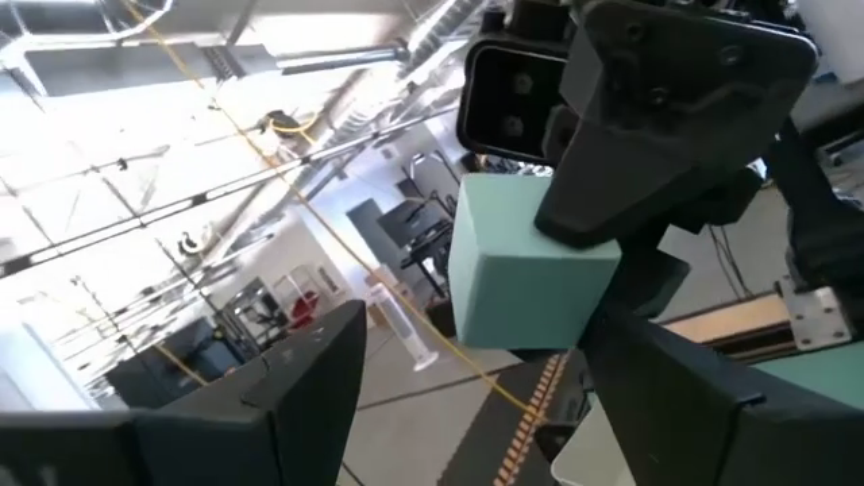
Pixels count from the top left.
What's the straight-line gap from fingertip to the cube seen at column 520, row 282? 22 mm
